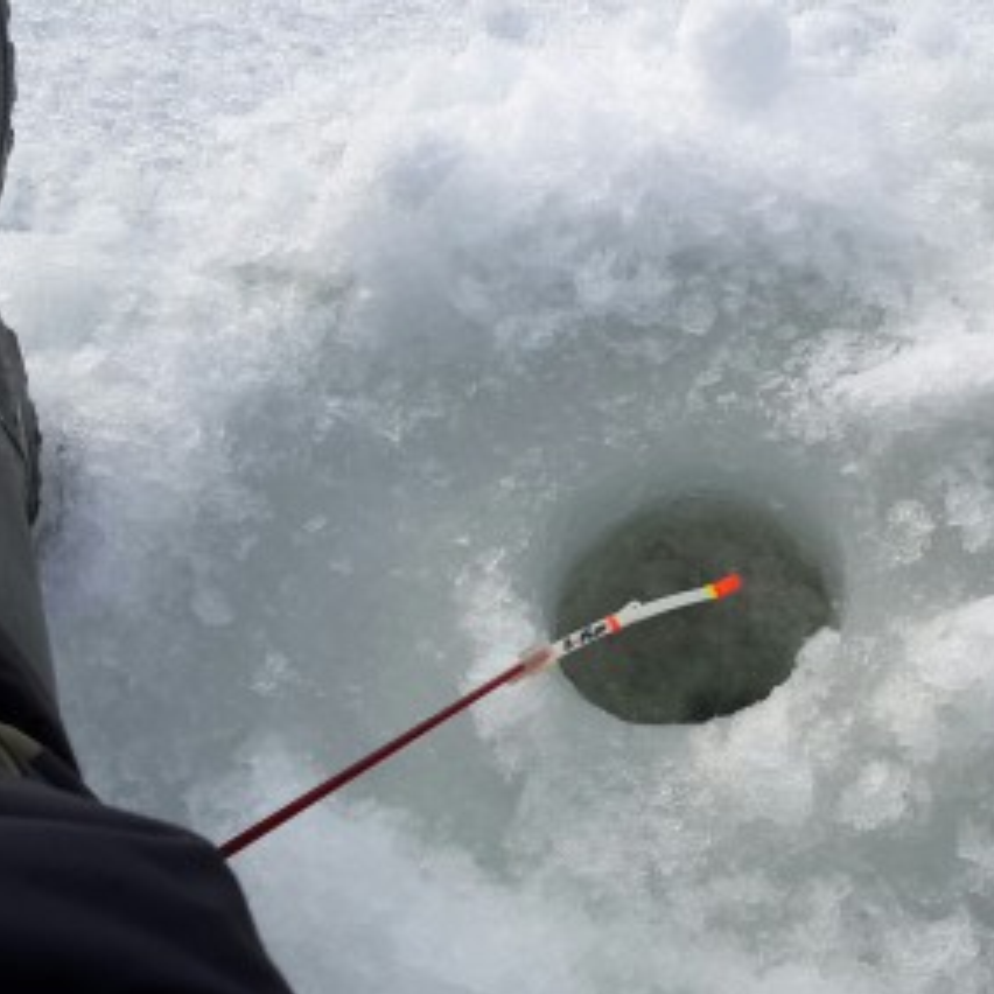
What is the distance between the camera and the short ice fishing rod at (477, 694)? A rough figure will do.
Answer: It's 87 cm away.
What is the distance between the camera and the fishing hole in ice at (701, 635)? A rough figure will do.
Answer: It's 97 cm away.
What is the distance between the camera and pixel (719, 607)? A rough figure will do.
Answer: It's 98 cm away.
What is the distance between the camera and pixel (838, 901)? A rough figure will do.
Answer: It's 85 cm away.
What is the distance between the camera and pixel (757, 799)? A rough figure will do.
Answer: It's 86 cm away.
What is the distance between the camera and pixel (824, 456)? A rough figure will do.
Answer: It's 94 cm away.
